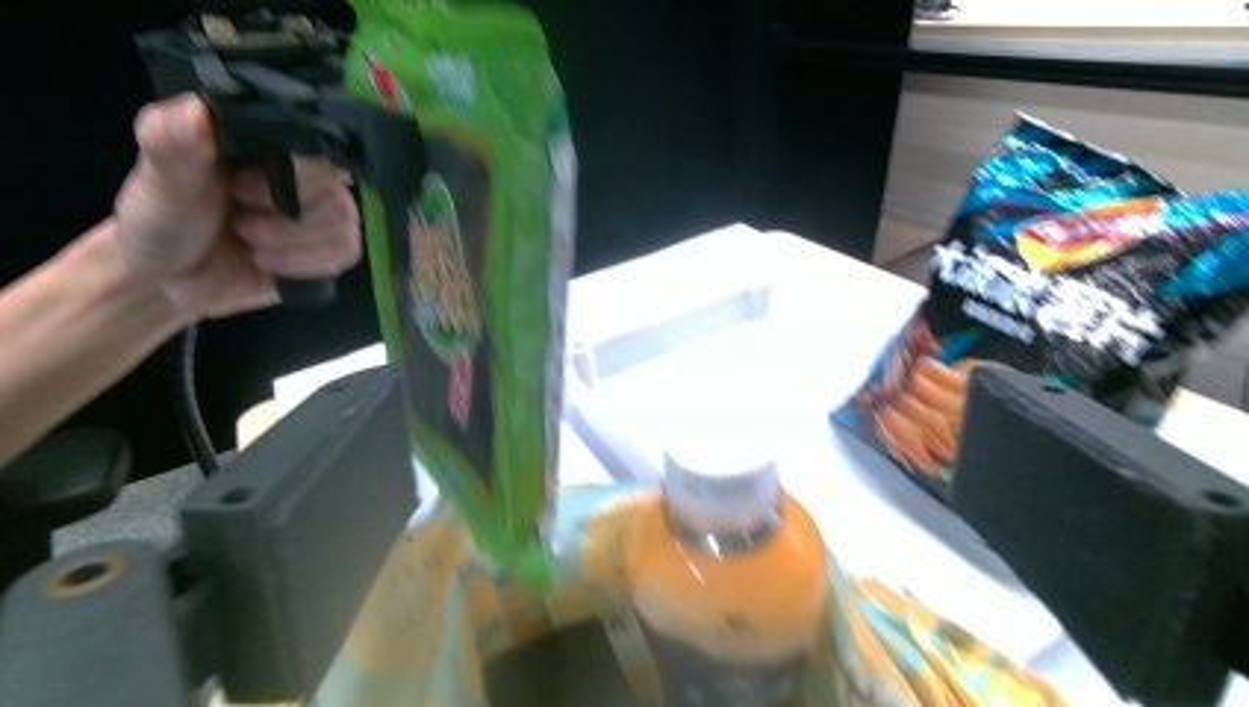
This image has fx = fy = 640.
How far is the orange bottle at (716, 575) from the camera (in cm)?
18.1
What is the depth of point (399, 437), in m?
0.089
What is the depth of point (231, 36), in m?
0.218
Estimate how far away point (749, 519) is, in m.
0.168
